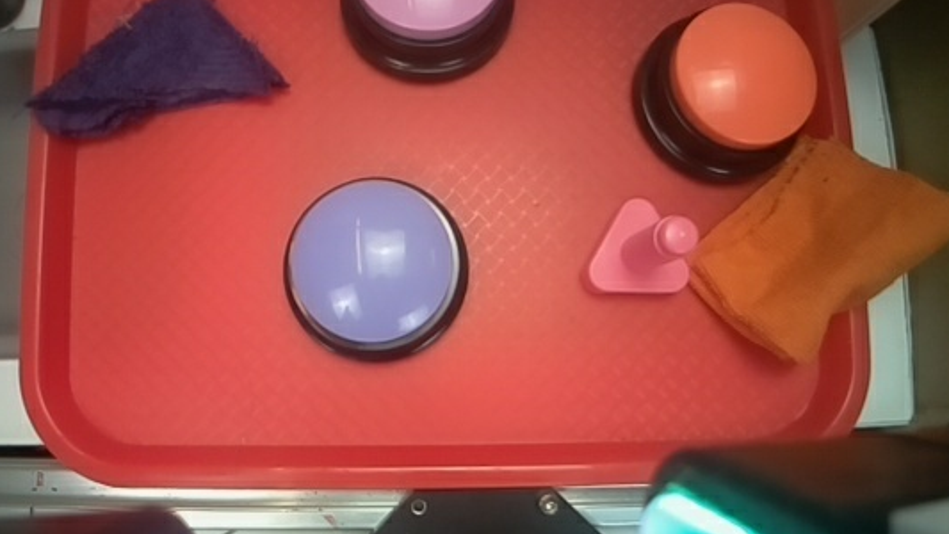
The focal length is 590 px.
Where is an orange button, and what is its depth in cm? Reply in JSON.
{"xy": [745, 73], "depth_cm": 26.2}
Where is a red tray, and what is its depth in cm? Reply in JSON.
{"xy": [429, 458], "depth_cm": 27.5}
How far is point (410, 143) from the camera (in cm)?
29.2
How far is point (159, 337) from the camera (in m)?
0.284
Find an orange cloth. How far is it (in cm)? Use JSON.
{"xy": [828, 246], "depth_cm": 27.0}
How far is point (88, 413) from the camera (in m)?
0.281
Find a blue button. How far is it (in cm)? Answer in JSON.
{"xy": [373, 266], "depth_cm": 25.4}
